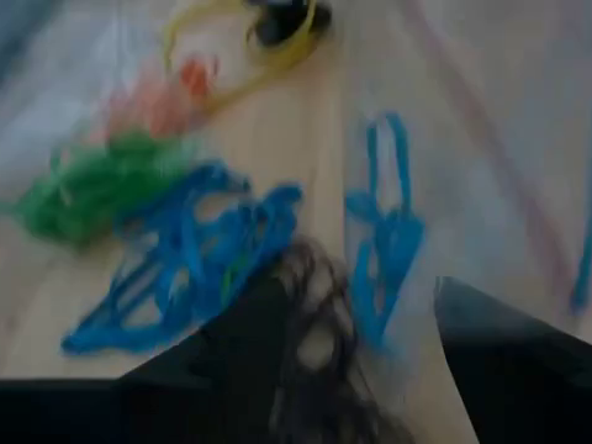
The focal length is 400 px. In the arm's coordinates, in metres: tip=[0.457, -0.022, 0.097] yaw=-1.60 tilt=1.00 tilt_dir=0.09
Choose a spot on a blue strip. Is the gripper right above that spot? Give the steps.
Blue strip: pixel (580, 295)
Where the gripper would land: (388, 384)
Gap right in the picture ≈ 0.093 m
Gap up in the picture ≈ 0.034 m
Picture right, in the arm's axes = (cos(yaw), sin(yaw)) = (cos(-1.60), sin(-1.60)) = (-0.029, -1.000)
Picture up, in the arm's axes = (-sin(yaw), cos(yaw)) = (1.000, -0.029)
Move = gap right * picture right + gap up * picture up = 0.093 * (-0.029, -1.000) + 0.034 * (1.000, -0.029) = (0.031, -0.094) m
New position = tip + move = (0.457, -0.022) + (0.031, -0.094) = (0.488, -0.116) m
Distance to move = sqrt(0.031^2 + (-0.094)^2) = 0.099 m
Lined up (within 0.02 m)? 0.099 >= 0.02, so no
